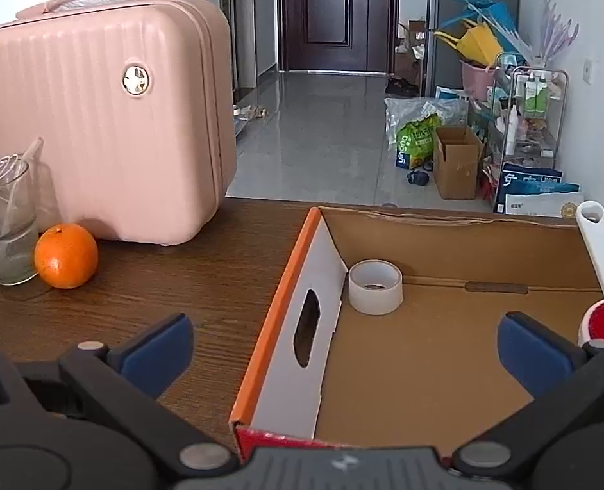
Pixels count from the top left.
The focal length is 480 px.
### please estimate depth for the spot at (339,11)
roughly 4.22 m

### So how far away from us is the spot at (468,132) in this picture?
roughly 2.24 m

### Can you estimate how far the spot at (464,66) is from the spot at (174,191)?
roughly 2.46 m

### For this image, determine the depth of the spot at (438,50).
roughly 2.67 m

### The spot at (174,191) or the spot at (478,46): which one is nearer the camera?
the spot at (174,191)

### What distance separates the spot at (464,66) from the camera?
roughly 2.46 m

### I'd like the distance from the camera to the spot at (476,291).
roughly 0.40 m

